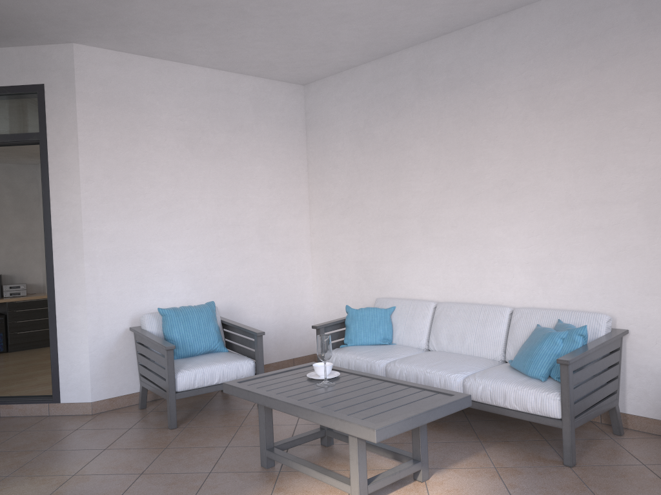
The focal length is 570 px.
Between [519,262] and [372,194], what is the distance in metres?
1.59

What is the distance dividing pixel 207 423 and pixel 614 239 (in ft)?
10.0

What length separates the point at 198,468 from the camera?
3332 millimetres

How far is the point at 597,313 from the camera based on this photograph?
142 inches

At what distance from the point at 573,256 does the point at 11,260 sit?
7832 mm

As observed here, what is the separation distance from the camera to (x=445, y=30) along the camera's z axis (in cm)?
450

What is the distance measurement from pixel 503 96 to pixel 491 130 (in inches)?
10.2

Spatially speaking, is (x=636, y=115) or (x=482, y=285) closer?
(x=636, y=115)

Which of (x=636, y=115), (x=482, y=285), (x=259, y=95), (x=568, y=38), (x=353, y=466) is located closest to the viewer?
(x=353, y=466)

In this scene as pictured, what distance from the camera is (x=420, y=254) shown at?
16.0ft

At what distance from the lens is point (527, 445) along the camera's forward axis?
3.48 meters

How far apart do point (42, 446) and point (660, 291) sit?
409 centimetres

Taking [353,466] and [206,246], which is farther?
[206,246]

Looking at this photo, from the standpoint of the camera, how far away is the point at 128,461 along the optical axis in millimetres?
3479

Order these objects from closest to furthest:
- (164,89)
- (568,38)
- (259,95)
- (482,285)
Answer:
(568,38), (482,285), (164,89), (259,95)

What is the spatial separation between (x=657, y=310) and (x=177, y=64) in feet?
13.7

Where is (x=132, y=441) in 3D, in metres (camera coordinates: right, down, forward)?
(-1.33, 1.30, 3.84)

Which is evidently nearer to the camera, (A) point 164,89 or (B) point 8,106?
(B) point 8,106

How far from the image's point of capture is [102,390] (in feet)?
14.9

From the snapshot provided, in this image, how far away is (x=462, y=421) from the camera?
3.95 meters

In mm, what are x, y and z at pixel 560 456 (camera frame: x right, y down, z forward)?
(1321, 1199, 3287)

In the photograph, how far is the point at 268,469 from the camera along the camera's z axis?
129 inches

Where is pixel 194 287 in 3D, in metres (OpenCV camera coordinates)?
(-1.21, 0.35, 5.08)
